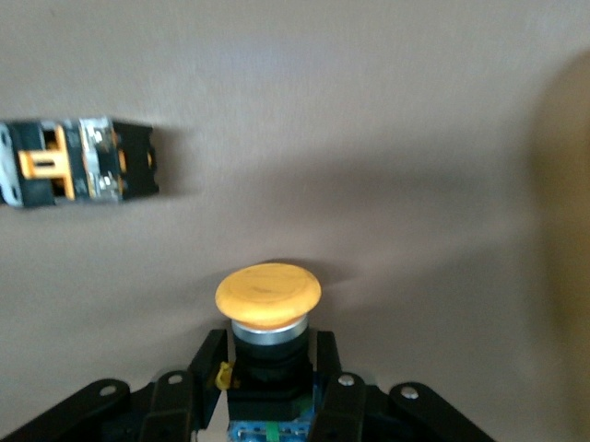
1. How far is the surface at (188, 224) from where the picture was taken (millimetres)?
159 mm
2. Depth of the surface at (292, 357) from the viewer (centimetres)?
14.1 cm
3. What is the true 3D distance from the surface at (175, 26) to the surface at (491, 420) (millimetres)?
227 mm
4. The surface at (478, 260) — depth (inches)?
6.1 in
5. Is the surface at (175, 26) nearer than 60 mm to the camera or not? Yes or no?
no
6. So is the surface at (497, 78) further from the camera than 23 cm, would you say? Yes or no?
no
